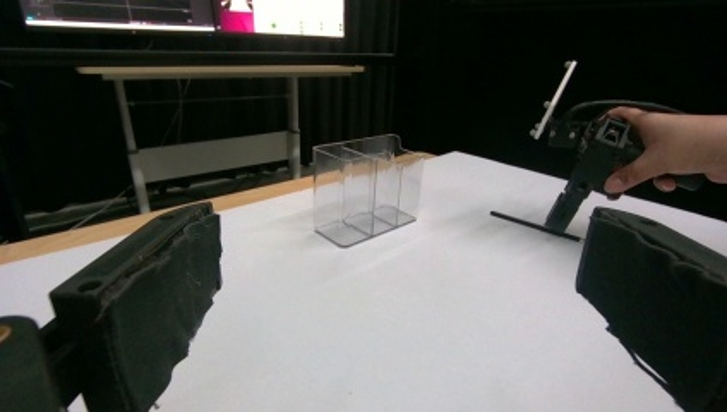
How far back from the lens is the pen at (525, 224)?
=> around 0.49 m
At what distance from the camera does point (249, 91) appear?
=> around 2.16 m
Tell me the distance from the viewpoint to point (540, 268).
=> around 0.39 m
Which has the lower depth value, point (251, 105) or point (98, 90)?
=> point (98, 90)
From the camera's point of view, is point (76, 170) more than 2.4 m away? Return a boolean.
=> false
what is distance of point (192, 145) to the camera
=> around 1.70 m
